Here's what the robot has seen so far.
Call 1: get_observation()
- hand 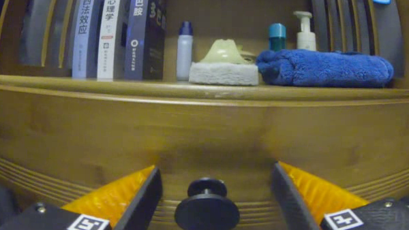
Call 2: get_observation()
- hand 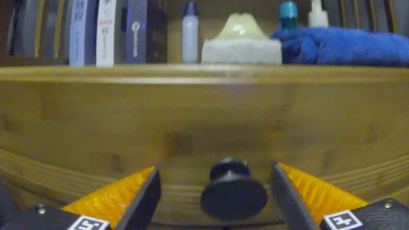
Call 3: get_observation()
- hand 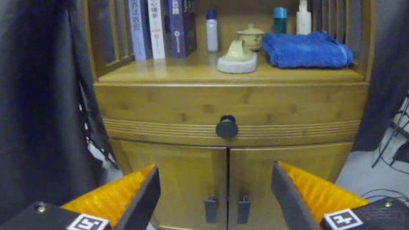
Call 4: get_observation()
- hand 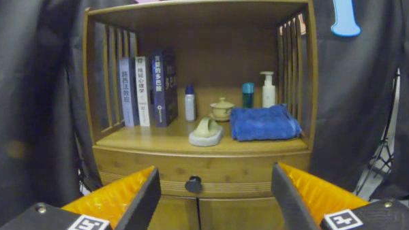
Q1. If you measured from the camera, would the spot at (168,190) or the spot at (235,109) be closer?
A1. spot at (168,190)

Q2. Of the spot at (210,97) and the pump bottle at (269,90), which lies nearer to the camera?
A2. pump bottle at (269,90)

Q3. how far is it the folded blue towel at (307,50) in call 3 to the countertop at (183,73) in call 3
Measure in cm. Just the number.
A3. 25.0

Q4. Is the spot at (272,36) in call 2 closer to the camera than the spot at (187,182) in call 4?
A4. yes

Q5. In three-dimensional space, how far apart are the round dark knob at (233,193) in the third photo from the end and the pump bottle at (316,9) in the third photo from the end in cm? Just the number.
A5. 45.4

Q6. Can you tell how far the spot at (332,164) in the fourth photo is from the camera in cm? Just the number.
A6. 99.2

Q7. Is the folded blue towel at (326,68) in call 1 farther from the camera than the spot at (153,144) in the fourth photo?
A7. no

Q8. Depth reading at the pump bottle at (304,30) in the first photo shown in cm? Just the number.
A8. 42.9

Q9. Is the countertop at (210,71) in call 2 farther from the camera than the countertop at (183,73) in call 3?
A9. no

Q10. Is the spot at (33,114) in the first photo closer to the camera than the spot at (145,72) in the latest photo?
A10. yes

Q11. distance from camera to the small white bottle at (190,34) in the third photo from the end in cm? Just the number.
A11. 38.3

